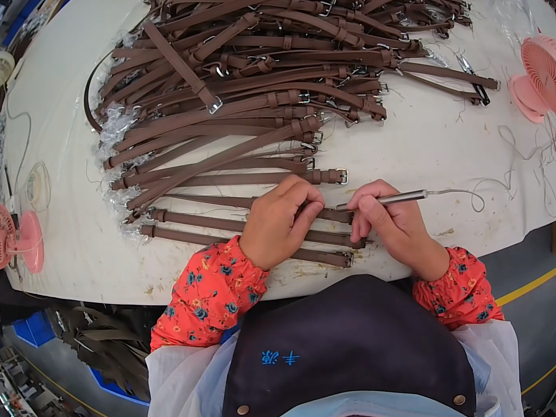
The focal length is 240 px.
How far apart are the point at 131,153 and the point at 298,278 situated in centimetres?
33.0

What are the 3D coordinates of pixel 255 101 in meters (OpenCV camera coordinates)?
(-0.030, -0.137, 0.289)

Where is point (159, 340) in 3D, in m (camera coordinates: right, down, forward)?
(-0.173, 0.186, 0.279)

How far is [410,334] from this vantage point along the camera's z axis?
0.666ft

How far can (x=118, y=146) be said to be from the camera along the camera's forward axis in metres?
0.341

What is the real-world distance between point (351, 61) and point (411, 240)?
0.804ft

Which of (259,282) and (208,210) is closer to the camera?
(259,282)

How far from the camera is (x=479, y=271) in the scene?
0.234 m

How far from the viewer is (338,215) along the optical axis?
314 millimetres

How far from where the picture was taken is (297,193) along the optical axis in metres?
0.277

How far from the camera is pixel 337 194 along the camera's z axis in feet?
1.058

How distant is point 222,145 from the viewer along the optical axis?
342 millimetres

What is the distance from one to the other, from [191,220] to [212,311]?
0.148 meters

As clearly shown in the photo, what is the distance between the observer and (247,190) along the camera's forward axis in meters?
0.342

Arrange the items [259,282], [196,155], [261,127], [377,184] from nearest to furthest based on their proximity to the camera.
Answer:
1. [377,184]
2. [259,282]
3. [261,127]
4. [196,155]

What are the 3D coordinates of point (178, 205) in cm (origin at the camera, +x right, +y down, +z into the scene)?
(-15.6, -0.5, 35.8)

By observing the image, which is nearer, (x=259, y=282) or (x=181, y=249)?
(x=259, y=282)

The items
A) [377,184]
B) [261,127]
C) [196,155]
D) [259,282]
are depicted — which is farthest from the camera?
[196,155]

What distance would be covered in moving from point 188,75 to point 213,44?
0.052 meters

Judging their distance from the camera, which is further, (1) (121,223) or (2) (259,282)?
(1) (121,223)

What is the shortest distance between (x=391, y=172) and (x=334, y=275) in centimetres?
16.7

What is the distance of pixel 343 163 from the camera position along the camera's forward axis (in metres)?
0.322

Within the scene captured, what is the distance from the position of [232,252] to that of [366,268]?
0.609ft
